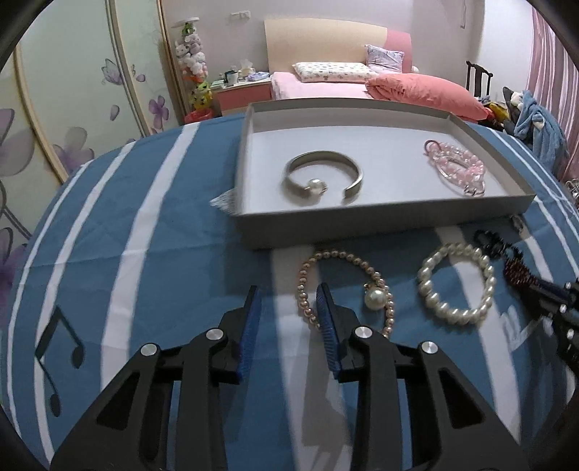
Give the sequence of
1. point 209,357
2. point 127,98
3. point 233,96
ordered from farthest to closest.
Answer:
point 233,96 → point 127,98 → point 209,357

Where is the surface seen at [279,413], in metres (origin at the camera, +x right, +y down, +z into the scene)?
(-0.005, 0.090, 0.087)

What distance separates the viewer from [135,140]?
3.434ft

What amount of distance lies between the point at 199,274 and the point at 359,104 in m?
0.284

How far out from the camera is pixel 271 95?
1.580 metres

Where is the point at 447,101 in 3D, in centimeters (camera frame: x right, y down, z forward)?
(88.0, -74.7, 84.0)

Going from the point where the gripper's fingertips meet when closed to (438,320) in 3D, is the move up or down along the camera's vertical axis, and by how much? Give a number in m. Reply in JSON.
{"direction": "down", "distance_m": 0.018}

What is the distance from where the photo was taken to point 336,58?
5.117 feet

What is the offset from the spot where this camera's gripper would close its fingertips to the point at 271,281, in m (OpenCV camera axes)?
(-0.011, -0.006, 0.005)

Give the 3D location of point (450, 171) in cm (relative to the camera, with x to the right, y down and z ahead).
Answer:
(17.5, -6.9, 18.9)

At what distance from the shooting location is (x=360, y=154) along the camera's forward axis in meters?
0.218

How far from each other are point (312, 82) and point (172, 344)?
1789 millimetres

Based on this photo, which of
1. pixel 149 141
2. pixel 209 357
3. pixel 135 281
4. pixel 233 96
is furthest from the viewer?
pixel 233 96

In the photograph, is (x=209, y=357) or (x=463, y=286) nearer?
(x=209, y=357)

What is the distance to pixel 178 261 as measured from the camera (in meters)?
0.147

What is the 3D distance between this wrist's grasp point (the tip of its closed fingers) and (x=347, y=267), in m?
0.041

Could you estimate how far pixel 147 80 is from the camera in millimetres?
1057

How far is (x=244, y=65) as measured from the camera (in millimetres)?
1523

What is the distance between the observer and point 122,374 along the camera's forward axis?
0.045 meters

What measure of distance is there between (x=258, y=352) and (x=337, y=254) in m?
0.078

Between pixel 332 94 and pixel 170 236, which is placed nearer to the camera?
pixel 170 236

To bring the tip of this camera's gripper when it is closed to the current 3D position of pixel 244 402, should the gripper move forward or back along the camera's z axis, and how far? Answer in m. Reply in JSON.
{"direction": "back", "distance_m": 0.040}

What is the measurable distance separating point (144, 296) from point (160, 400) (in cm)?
10.5

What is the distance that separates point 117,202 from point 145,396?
0.239 meters

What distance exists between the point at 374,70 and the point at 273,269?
2.099 m

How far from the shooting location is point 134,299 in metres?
0.128

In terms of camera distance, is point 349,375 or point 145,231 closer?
point 349,375
